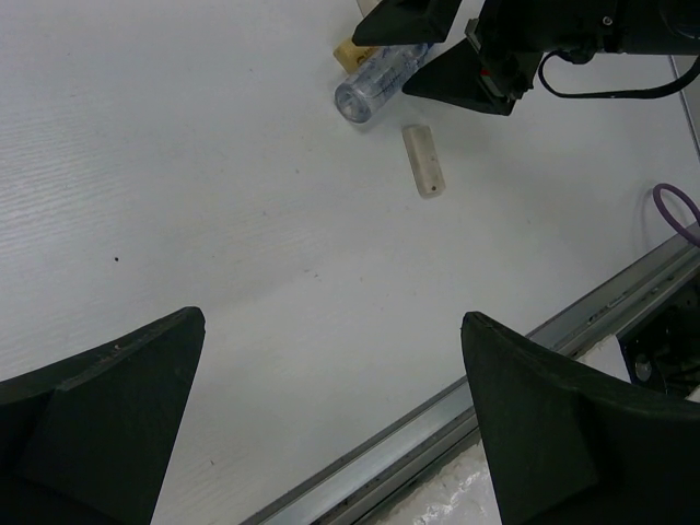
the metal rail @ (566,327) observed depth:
0.416 metres
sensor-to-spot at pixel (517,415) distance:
0.102 metres
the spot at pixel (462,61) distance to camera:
0.316 metres
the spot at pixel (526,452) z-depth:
0.097 metres
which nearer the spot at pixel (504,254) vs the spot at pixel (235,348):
the spot at pixel (235,348)
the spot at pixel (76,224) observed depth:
0.230 metres
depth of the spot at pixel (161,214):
0.251 metres
